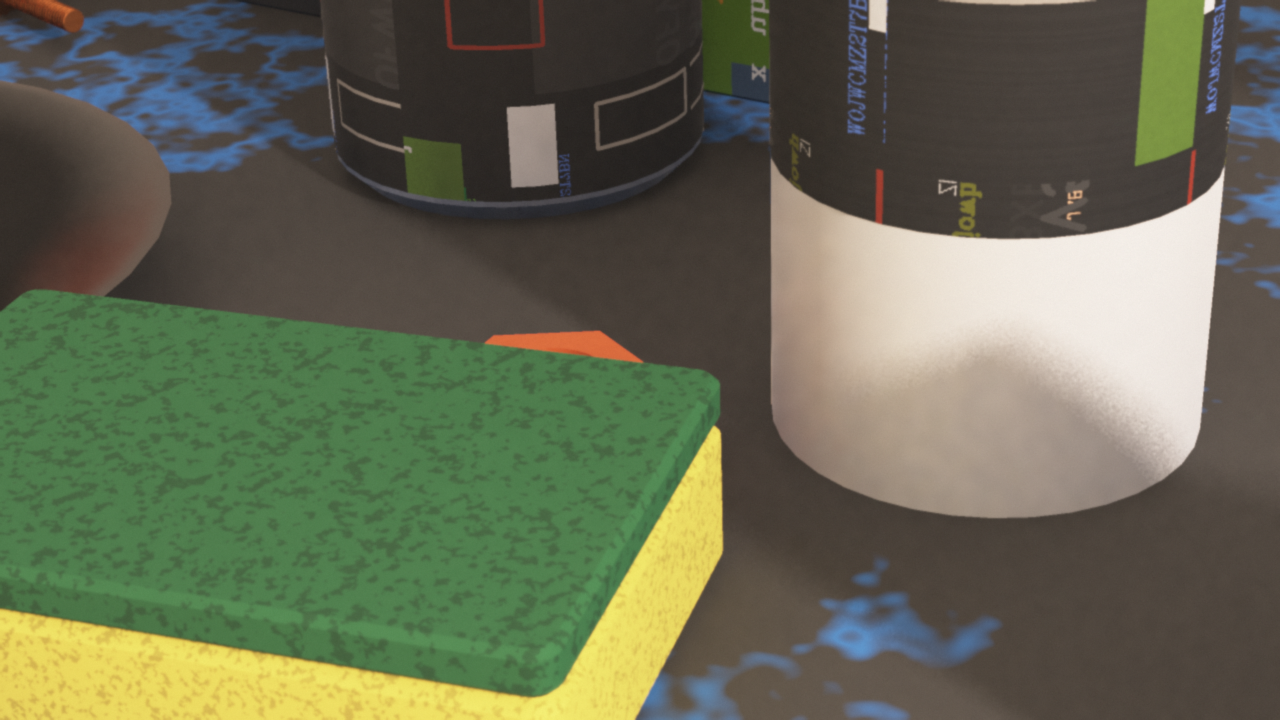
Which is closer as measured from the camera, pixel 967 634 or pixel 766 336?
pixel 967 634

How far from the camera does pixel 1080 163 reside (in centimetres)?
27.7

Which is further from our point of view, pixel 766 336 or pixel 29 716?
pixel 766 336

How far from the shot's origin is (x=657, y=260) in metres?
0.372

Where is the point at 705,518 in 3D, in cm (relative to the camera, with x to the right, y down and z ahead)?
(0.8, 1.9, 28.0)

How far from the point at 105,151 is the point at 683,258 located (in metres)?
0.098

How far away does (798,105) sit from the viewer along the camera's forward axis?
291 millimetres

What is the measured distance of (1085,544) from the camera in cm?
29.3

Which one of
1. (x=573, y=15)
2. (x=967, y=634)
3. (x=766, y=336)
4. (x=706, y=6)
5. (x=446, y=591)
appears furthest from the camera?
(x=706, y=6)

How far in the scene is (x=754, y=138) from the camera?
1.368ft

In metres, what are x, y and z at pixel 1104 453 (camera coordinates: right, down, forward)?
(0.060, 0.012, 0.298)

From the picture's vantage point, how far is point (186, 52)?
1.531 feet

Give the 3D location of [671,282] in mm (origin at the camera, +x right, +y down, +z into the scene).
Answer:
(5, -12, 365)

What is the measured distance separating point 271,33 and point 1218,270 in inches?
8.23

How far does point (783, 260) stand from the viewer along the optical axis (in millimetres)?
306

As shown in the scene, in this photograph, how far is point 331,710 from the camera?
24.0 centimetres

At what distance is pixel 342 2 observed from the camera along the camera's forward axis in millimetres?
381

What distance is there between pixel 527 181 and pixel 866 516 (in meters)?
0.106

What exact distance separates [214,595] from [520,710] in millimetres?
35

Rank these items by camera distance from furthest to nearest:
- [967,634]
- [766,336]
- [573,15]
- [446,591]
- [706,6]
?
1. [706,6]
2. [573,15]
3. [766,336]
4. [967,634]
5. [446,591]

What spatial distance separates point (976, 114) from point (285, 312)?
13.0 cm

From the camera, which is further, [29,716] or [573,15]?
[573,15]
